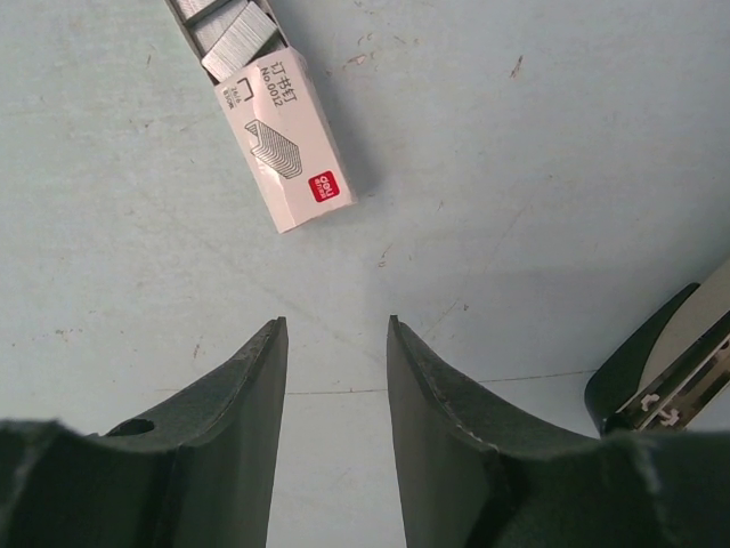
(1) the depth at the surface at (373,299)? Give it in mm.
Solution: 196mm
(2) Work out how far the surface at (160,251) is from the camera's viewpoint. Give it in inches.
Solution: 7.6in
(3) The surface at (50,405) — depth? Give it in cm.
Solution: 21.2cm
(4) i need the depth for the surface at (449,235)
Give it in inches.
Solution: 7.4in
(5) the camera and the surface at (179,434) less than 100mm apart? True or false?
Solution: True
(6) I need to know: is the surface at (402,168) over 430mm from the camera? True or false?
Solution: False
